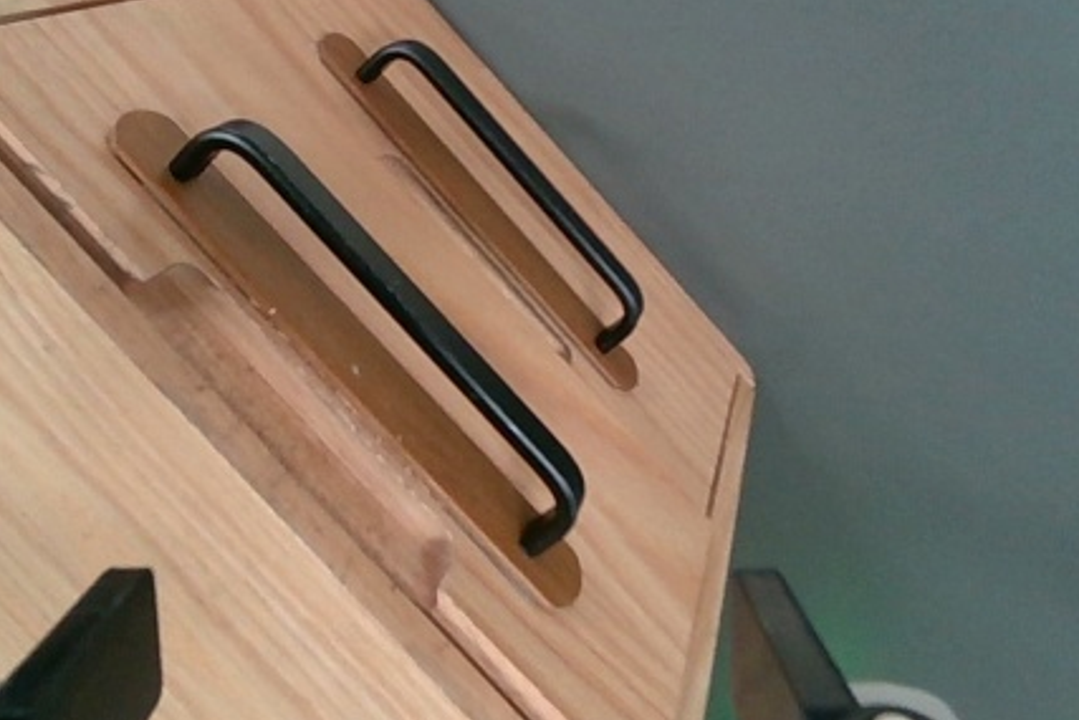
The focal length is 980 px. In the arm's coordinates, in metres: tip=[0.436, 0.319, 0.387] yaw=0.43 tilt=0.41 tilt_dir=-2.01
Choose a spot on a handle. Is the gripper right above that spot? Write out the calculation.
Handle: pixel (238, 137)
Spot straight below the gripper: (723, 70)
Error right in the image ≈ -0.112 m
Error up in the image ≈ 0.032 m (measured parallel to the ground, though from here the point appears below the landing spot)
Image right, in the arm's axes = (cos(yaw), sin(yaw)) = (cos(0.43), sin(0.43)) = (0.909, 0.417)
Image up, in the arm's axes = (-sin(yaw), cos(yaw)) = (-0.417, 0.909)
Move = error right × image right + error up × image up = -0.112 × (0.909, 0.417) + 0.032 × (-0.417, 0.909) = (-0.115, -0.018) m
Goal = tip + move = (0.436, 0.319) + (-0.115, -0.018) = (0.321, 0.301) m
Distance to move = √((-0.115)² + (-0.018)²) = 0.116 m
Lined up (within 0.02 m)? 0.116 ≥ 0.02, so no
